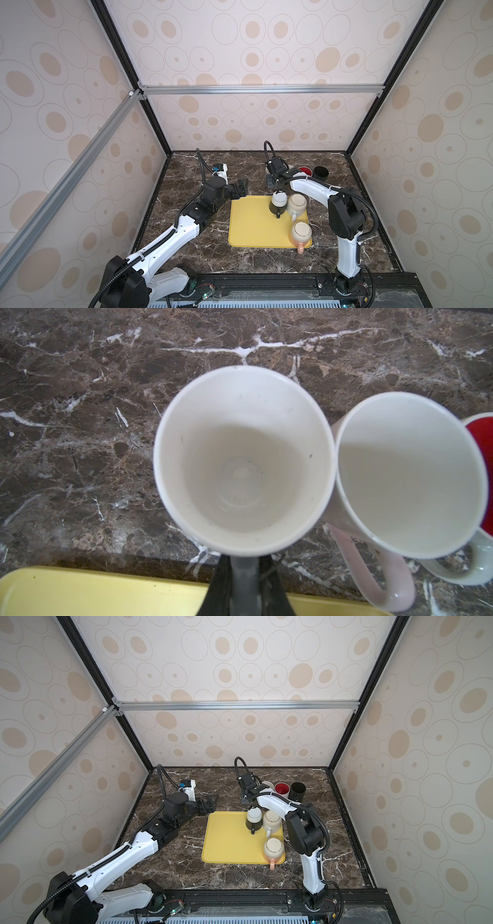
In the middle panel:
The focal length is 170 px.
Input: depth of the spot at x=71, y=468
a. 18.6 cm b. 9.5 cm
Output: a. 18.6 cm
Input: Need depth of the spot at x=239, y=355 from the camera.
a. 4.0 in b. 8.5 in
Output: b. 8.5 in
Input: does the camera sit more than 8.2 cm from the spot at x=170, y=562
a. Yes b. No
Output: a. Yes
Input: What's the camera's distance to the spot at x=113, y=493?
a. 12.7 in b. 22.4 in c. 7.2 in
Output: c. 7.2 in
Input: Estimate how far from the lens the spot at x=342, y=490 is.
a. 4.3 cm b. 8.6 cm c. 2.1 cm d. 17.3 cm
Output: b. 8.6 cm
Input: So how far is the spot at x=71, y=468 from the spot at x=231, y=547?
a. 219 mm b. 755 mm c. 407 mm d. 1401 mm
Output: a. 219 mm
